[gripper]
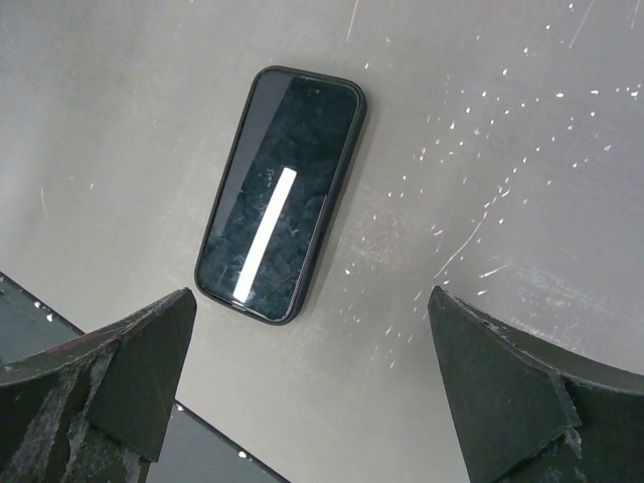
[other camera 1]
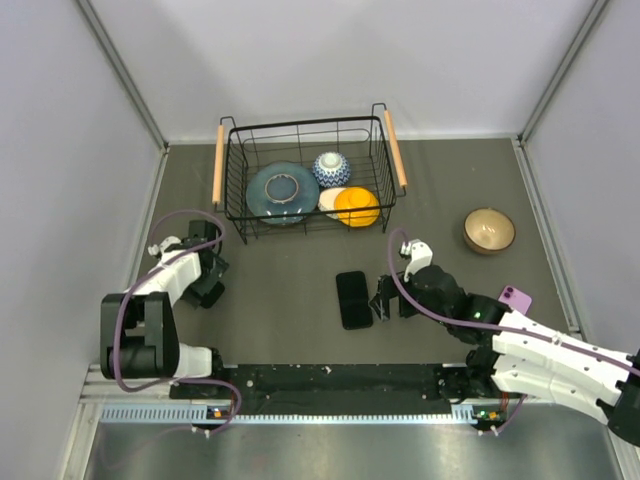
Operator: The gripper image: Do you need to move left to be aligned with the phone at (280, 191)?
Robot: yes
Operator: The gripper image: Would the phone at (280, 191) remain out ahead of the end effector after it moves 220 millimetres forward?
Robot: no
